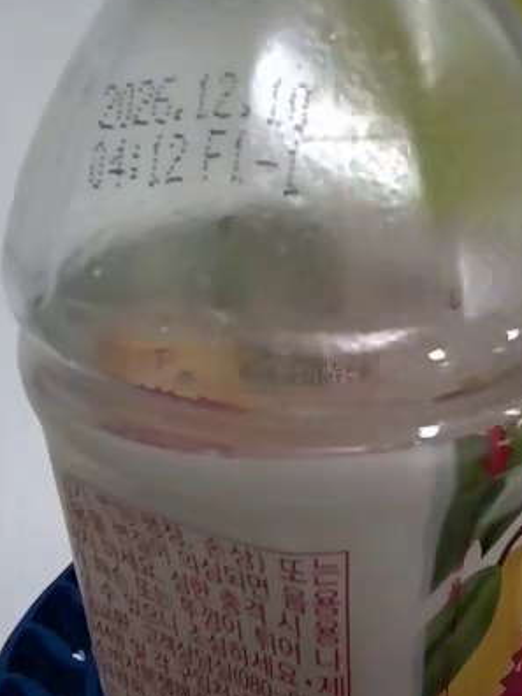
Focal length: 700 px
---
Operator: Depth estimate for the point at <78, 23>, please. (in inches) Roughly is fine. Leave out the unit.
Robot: 16
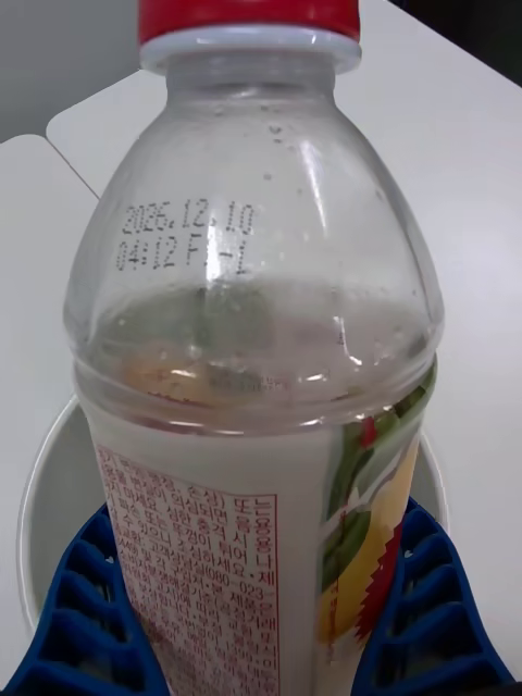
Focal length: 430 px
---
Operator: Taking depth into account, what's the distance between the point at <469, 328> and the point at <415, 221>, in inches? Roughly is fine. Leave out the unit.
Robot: 6
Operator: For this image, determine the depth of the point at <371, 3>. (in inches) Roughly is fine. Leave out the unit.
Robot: 28
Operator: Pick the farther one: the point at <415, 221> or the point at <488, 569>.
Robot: point at <415, 221>
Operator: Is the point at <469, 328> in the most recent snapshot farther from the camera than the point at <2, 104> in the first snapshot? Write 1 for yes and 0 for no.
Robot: 1
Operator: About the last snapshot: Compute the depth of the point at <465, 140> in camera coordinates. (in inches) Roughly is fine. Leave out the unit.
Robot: 23
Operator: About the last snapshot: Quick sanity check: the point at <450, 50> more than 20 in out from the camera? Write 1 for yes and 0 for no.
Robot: 1
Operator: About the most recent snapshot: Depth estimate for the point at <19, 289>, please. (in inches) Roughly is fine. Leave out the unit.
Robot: 20
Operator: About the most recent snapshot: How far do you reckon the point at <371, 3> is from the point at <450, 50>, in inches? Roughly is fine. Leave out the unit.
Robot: 7
